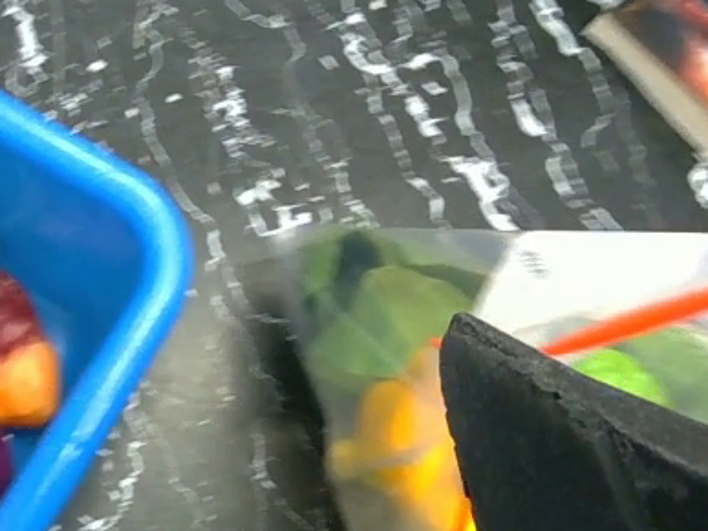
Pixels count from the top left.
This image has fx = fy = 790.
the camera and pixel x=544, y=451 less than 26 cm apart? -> Yes
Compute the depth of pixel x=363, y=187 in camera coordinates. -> About 47.1 cm
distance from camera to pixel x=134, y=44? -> About 45.2 cm
